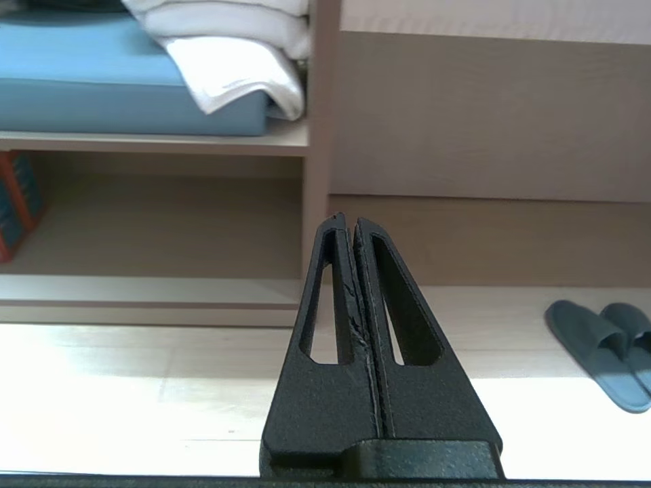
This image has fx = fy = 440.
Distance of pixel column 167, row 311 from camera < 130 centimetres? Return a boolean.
true
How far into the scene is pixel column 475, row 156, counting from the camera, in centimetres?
127.9 centimetres
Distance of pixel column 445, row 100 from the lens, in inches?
46.2 inches
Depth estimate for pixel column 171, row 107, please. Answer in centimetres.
65.6 centimetres
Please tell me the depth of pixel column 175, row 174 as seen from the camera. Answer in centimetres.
122.8 centimetres
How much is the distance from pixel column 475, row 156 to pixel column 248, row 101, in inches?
32.7 inches
